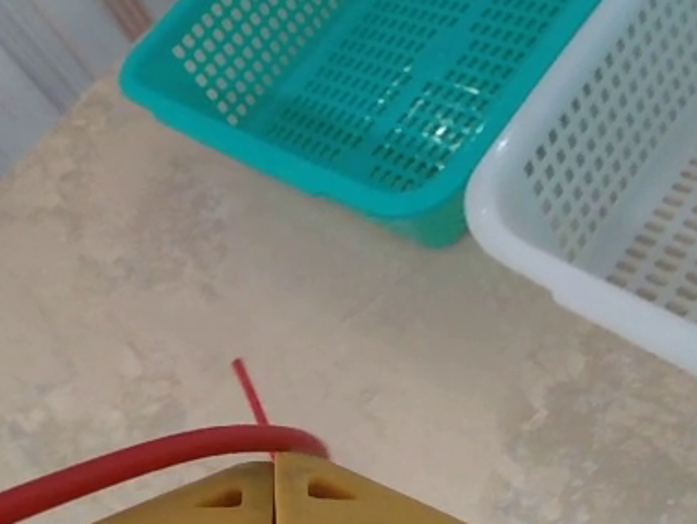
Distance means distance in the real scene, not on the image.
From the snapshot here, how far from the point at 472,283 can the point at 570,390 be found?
0.269 feet

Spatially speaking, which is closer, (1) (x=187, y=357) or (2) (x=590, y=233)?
(2) (x=590, y=233)

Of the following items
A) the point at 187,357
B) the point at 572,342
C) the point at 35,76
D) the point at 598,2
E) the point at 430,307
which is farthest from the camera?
the point at 35,76

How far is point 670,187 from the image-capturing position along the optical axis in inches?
16.51

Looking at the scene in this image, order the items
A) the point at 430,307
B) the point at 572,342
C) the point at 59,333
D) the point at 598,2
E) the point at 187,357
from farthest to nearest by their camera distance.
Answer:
1. the point at 59,333
2. the point at 187,357
3. the point at 430,307
4. the point at 572,342
5. the point at 598,2

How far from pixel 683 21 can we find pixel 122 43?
53.7 cm

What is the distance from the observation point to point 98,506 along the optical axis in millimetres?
432

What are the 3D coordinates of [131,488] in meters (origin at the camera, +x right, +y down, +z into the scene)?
(-0.131, 0.136, 0.432)

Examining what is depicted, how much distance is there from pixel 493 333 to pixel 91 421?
0.855ft

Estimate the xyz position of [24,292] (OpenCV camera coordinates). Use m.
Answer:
(-0.251, 0.024, 0.542)

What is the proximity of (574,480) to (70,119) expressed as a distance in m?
0.509

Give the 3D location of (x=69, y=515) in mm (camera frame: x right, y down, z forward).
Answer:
(-171, 155, 434)

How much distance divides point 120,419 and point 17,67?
38.9 centimetres

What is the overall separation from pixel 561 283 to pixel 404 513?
0.238 meters

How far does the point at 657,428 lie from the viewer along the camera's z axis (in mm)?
365

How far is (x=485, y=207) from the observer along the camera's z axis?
329 mm

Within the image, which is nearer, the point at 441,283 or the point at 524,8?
the point at 441,283

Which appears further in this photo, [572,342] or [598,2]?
[572,342]

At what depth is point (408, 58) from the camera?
0.536 m

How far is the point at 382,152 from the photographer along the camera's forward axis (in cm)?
49.9

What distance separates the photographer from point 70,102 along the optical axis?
0.717m

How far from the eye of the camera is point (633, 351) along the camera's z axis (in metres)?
0.387

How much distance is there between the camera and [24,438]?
1.555ft
